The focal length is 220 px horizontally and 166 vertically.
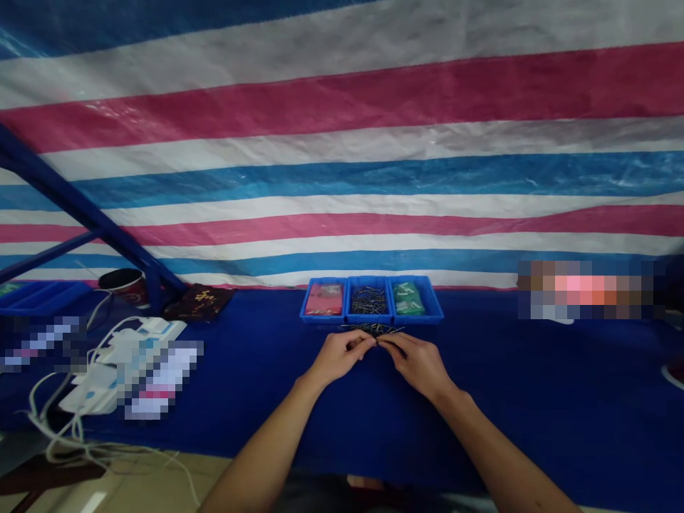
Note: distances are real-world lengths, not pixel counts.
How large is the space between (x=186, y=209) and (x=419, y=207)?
0.47 metres

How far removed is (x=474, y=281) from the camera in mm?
587

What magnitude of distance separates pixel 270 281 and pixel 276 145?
41.3 centimetres

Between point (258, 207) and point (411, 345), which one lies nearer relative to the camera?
point (411, 345)

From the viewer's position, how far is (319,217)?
478mm

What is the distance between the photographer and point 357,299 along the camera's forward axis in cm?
54.5

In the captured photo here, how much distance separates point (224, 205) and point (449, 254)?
1.687 ft

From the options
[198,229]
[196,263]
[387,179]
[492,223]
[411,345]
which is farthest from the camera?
[196,263]

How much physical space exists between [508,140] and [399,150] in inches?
5.65

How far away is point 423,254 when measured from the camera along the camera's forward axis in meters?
0.54

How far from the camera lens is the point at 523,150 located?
0.32 meters

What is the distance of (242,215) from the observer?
46.7 centimetres

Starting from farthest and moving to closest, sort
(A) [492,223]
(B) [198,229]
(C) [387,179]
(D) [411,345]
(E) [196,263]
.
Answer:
1. (E) [196,263]
2. (B) [198,229]
3. (A) [492,223]
4. (C) [387,179]
5. (D) [411,345]

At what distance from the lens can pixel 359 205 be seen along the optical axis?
1.452 feet

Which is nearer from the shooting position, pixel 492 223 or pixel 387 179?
pixel 387 179

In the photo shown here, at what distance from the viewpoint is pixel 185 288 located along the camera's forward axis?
0.63 metres

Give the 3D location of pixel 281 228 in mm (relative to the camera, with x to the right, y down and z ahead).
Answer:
(-136, -82, 494)

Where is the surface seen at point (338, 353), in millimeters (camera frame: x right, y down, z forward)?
(-6, 220, 382)

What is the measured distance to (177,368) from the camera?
1.439 ft

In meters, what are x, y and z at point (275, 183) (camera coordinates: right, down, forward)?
(-0.127, -0.186, 0.423)

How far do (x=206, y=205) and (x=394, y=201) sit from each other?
377mm

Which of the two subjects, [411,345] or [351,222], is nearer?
[411,345]

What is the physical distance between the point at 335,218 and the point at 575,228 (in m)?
0.47
